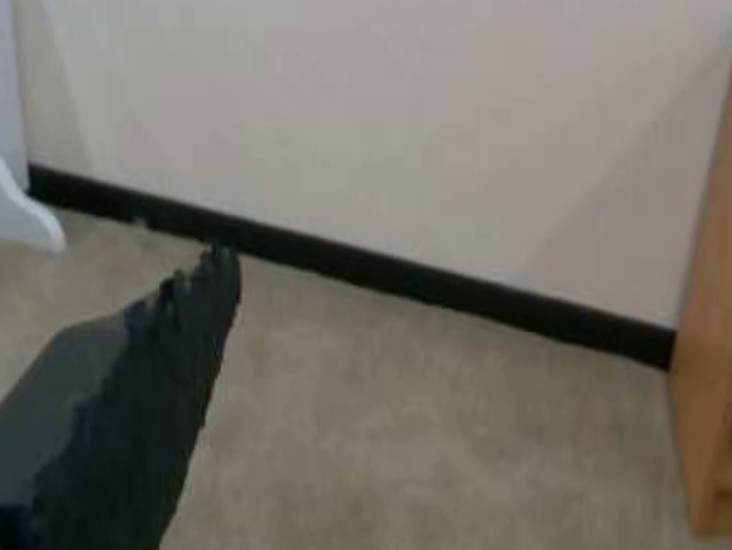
* **camera range to the point at <295, 367>:** 101.9 cm.
* **point-to-point distance the point at <35, 247>–the point at <439, 117>:** 65.2 cm.
* **distance camera to the point at <35, 247>:** 121.1 cm.
